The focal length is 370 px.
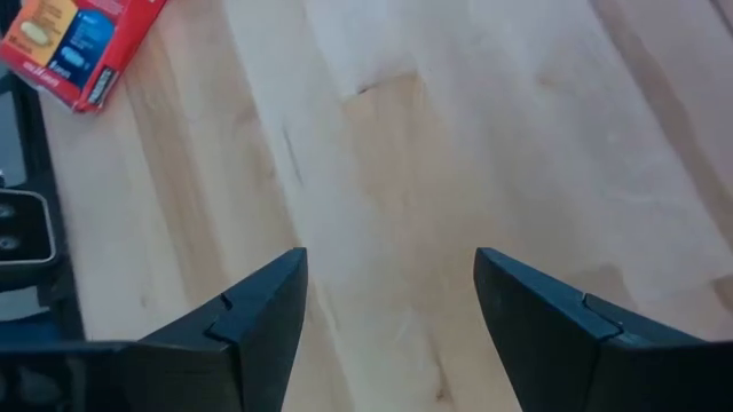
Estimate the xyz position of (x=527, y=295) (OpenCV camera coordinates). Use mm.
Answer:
(34, 19, 78)

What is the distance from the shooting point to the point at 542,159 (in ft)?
0.578

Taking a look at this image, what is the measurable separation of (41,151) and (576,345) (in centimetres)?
30.8

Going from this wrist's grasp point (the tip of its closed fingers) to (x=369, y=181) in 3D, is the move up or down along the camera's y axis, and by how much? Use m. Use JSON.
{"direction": "up", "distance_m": 0.030}

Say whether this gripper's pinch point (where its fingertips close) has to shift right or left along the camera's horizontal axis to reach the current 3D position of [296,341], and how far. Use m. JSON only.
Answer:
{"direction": "left", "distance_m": 0.028}

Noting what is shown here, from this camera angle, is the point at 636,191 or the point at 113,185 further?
the point at 113,185

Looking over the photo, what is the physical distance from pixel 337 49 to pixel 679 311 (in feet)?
0.670

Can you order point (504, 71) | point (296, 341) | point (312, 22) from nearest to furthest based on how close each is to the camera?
point (296, 341) < point (504, 71) < point (312, 22)

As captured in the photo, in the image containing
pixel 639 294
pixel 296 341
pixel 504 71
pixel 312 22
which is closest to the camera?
pixel 296 341

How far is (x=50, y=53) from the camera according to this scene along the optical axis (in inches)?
8.99

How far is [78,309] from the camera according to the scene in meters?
0.217

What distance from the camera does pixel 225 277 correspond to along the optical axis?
0.659ft

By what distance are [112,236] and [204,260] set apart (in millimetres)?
64

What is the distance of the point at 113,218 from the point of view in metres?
0.221

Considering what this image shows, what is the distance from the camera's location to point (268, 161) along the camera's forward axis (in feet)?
0.674

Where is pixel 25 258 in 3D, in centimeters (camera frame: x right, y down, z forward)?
(-18.2, 2.9, 19.9)

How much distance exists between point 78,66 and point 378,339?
0.235m

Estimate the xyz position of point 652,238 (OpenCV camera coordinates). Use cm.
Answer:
(12.6, 1.5, 16.2)

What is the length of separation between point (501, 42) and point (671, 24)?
0.076 metres

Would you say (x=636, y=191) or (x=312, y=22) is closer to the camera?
(x=636, y=191)

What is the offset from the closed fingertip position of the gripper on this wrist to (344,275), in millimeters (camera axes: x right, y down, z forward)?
(-21, 17, 79)

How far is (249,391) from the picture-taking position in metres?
0.065

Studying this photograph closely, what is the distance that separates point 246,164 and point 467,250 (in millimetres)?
126

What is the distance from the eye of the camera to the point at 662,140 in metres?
0.167

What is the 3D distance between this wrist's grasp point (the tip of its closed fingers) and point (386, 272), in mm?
76

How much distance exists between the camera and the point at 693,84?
16.7cm
